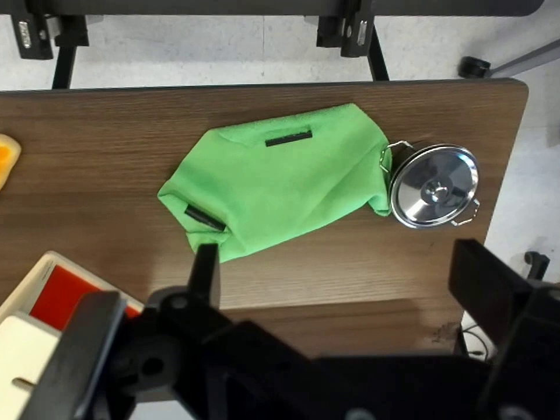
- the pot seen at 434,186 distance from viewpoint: 44.5 cm
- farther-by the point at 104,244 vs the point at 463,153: 6.7 cm
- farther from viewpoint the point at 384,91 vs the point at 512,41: The point at 512,41
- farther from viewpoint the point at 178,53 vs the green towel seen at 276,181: The point at 178,53
